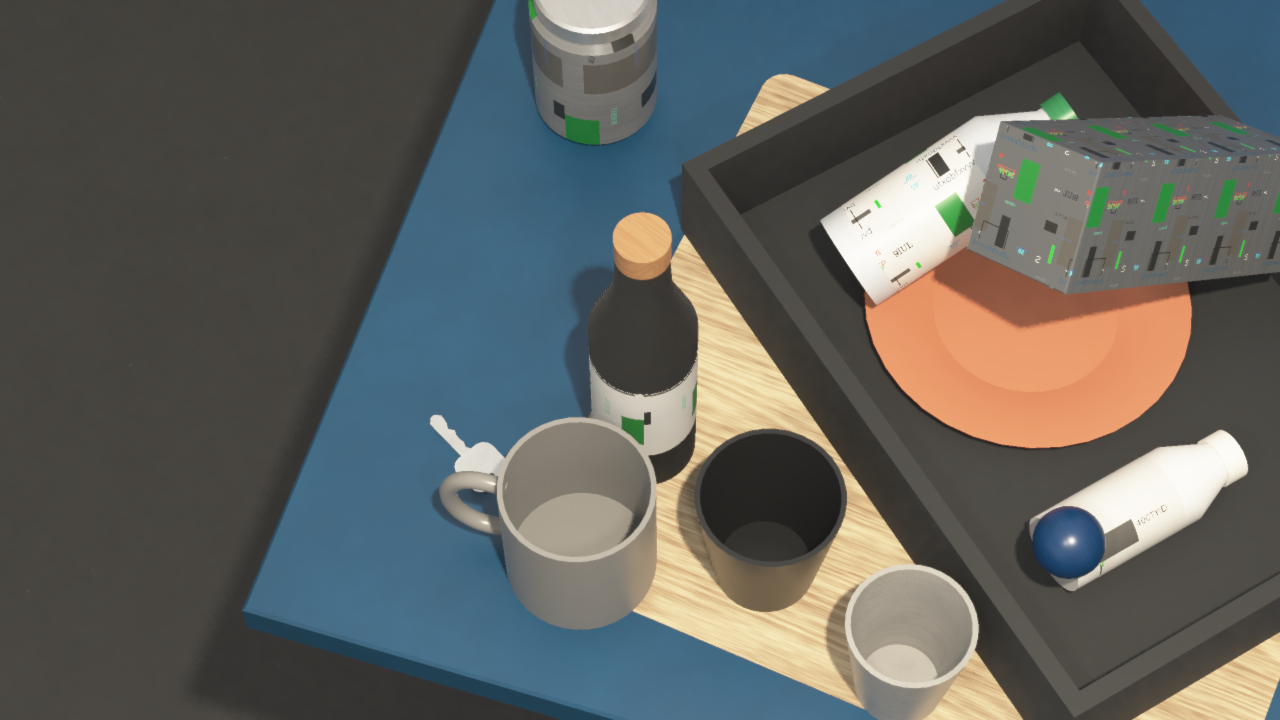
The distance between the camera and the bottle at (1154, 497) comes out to 1.45 meters.
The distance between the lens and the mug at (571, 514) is 1.49 meters.
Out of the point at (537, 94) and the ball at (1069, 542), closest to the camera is the ball at (1069, 542).
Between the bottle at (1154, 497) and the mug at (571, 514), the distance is 0.33 meters.
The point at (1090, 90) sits 1.63 meters from the camera.
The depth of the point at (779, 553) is 1.48 meters.
